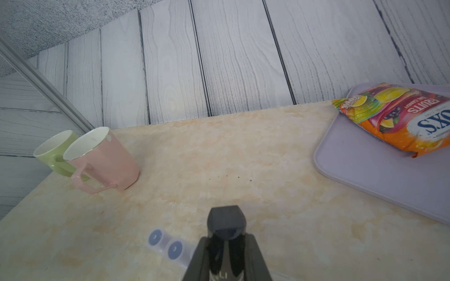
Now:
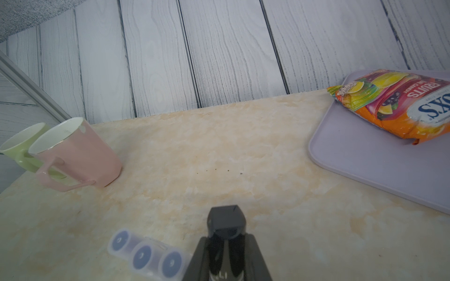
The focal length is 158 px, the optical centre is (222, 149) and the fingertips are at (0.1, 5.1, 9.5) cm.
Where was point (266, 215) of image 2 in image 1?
[274, 220]
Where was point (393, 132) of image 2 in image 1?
[394, 145]
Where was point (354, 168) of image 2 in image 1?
[356, 178]
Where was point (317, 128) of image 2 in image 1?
[323, 139]
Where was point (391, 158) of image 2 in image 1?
[392, 169]
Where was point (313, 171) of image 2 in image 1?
[318, 180]
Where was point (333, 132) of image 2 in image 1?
[337, 143]
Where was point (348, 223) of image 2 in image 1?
[350, 229]
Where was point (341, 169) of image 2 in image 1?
[344, 178]
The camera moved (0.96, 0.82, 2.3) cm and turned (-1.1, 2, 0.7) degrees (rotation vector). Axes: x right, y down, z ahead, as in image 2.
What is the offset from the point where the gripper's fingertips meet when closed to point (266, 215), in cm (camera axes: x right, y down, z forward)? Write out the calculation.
Same point in image 1: (274, 220)
Lens distortion: small
Without the rotation = (274, 220) rotated by (1.1, -2, -0.7) degrees = (268, 215)
Parallax in x = 268 − 266 = 2 px, too small to triangulate
Depth ≈ 19.3 cm
Right of the camera ≈ 5.3 cm
Down from the camera ≈ 7.5 cm
Offset = (right, down, depth) − fingertips = (5.3, 7.5, 19.3) − (0.1, 5.1, 9.5) = (5.2, 2.4, 9.8) cm
Is that point where the fingertips would close? no
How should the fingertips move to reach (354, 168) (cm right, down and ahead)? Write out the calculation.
Same point in image 1: (356, 178)
Lens distortion: small
Without the rotation = (356, 178) rotated by (1.1, -2, -0.7) degrees = (347, 173)
Parallax in x = 347 − 354 = -7 px, too small to triangulate
Depth ≈ 19.8 cm
Right of the camera ≈ 16.5 cm
Down from the camera ≈ 2.1 cm
Offset = (right, down, depth) − fingertips = (16.5, 2.1, 19.8) − (0.1, 5.1, 9.5) = (16.4, -3.0, 10.3) cm
Is that point where the fingertips would close? no
